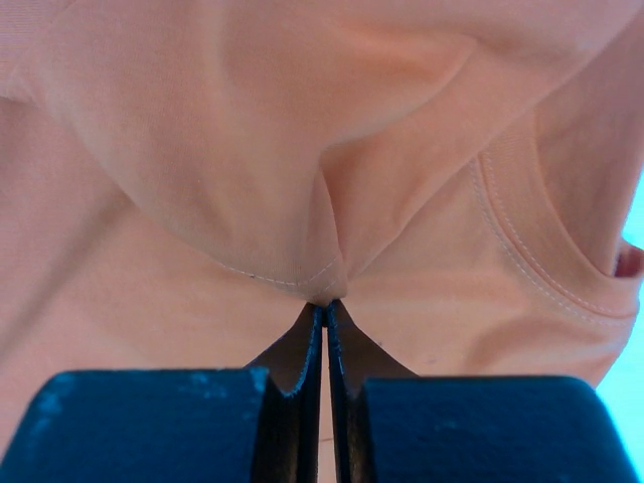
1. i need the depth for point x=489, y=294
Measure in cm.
16.8 cm
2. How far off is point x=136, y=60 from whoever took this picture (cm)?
11.5 cm
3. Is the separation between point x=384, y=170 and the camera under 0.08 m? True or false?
False
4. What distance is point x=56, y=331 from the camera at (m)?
0.172 m
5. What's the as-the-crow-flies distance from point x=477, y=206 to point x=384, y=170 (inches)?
1.5 in
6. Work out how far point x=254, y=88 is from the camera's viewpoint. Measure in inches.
4.8 in
